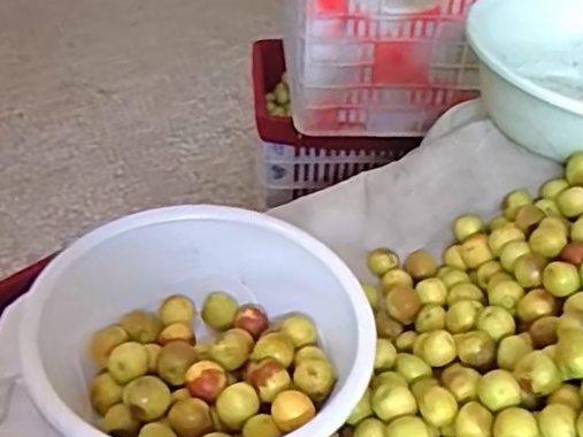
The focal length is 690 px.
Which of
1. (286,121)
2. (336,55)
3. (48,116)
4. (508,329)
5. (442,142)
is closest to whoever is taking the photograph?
(508,329)

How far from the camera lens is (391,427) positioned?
1.809 ft

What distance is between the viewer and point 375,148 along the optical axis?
4.237 feet

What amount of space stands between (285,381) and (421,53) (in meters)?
0.718

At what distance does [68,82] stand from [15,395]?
4.795 feet

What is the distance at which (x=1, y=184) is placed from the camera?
153.6cm

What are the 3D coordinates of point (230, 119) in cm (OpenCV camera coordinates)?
(-15.8, -25.8, 181.9)

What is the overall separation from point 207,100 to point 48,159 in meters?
0.474

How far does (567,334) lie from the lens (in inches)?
21.86

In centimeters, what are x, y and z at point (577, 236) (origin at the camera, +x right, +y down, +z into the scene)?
(28.8, 1.8, 68.6)

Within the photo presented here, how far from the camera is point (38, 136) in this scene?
1.704m

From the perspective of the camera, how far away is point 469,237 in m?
0.766

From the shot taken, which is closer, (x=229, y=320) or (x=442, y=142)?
(x=229, y=320)

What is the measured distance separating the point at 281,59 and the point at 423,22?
46.9 centimetres

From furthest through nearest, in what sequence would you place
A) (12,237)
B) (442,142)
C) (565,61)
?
(12,237) > (565,61) > (442,142)

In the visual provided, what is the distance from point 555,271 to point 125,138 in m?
1.263

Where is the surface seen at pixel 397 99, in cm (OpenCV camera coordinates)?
(18.1, -20.3, 118.5)

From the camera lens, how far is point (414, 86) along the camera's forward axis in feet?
3.853

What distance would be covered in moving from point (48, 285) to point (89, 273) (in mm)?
49

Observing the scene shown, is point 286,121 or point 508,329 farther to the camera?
point 286,121

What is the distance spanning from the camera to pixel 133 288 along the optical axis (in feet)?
2.249

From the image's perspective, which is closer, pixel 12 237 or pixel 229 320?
pixel 229 320

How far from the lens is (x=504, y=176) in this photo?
80.0cm
